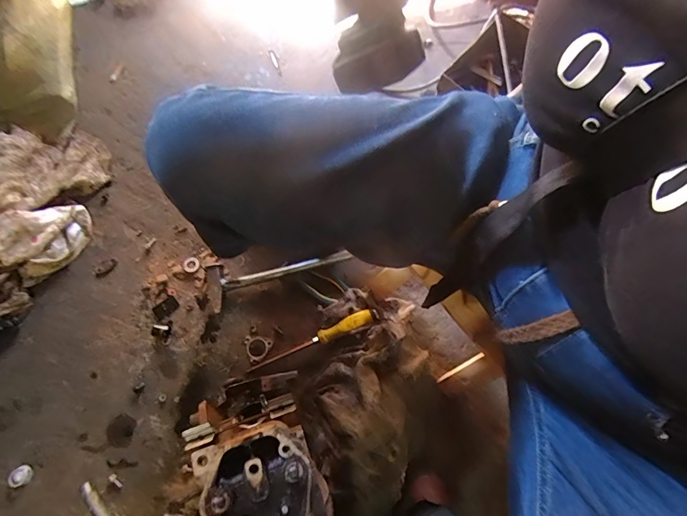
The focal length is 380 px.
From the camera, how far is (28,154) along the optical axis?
71.4 cm

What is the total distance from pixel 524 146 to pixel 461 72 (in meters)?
0.49

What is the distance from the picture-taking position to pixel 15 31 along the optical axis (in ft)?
2.11

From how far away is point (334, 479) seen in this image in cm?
58.4

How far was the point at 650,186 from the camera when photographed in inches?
6.62

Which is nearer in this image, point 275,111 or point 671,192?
point 671,192

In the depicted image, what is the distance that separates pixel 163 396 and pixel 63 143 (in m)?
0.54

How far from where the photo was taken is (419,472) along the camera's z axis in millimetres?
664

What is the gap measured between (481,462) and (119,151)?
3.052 ft

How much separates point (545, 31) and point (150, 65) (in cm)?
87.2

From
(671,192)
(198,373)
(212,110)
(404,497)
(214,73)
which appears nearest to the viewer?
(671,192)

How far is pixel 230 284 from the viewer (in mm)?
711

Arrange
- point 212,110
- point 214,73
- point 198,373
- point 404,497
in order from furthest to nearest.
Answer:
point 214,73 > point 198,373 > point 404,497 > point 212,110

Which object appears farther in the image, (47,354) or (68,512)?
(47,354)

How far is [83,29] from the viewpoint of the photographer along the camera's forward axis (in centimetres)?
82.2

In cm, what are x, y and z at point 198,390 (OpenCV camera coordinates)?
(-26.0, 23.7, 68.1)

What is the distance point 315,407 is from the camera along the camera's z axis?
2.109ft

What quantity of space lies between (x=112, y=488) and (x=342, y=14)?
32.01 inches

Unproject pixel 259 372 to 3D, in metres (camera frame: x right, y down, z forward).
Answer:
(-0.152, 0.208, 0.689)

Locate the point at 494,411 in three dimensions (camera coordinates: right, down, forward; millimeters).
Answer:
(285, 291, 717)

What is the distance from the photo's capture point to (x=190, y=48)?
2.735ft

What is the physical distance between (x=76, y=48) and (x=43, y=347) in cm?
62.2
